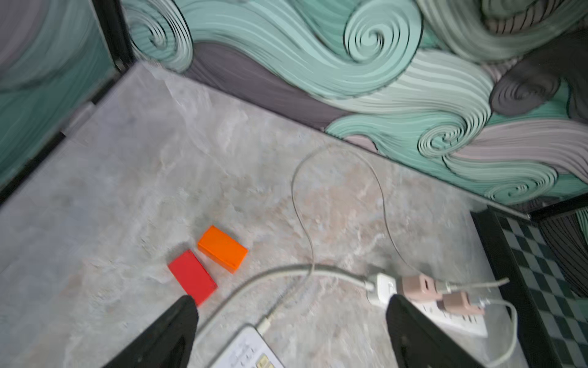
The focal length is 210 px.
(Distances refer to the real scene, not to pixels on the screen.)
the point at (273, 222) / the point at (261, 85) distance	29 cm
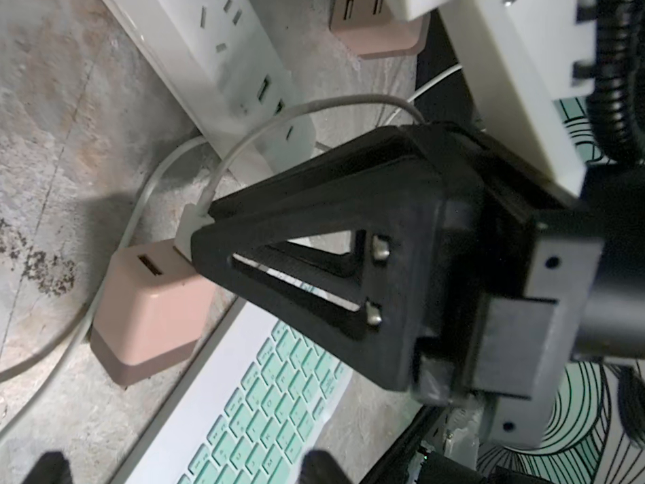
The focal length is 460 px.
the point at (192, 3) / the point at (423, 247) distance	11 cm
